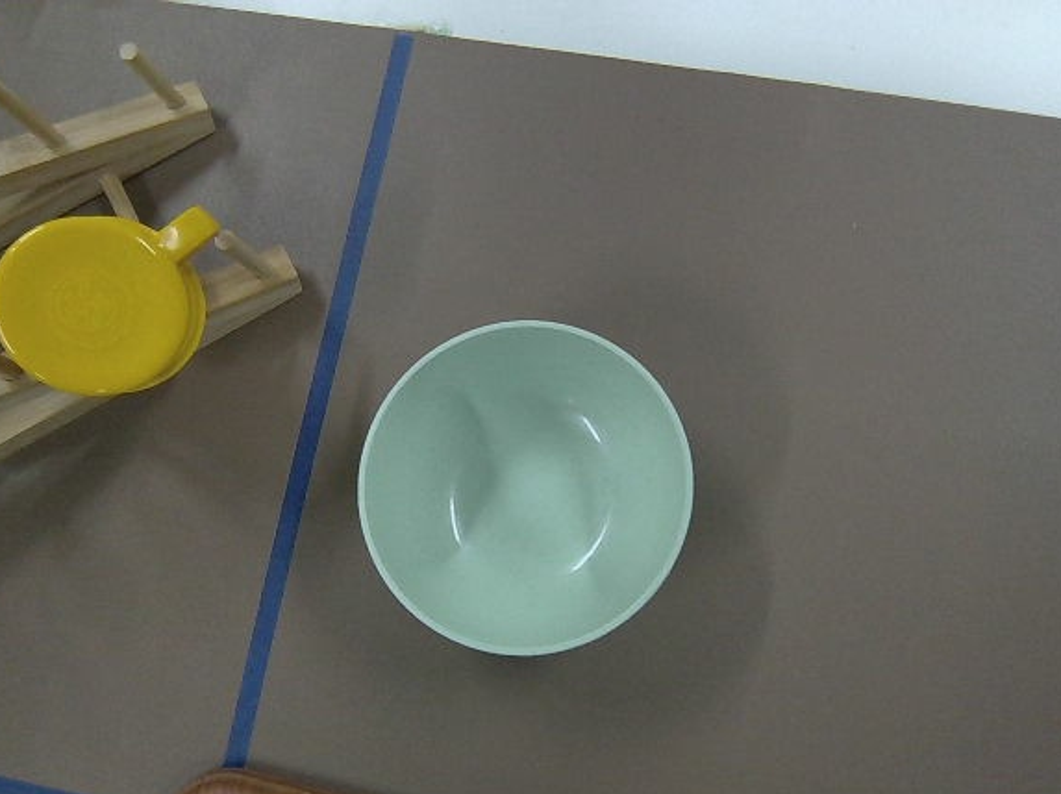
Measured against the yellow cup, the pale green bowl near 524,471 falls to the right in the image.
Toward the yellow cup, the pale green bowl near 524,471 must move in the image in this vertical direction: up.
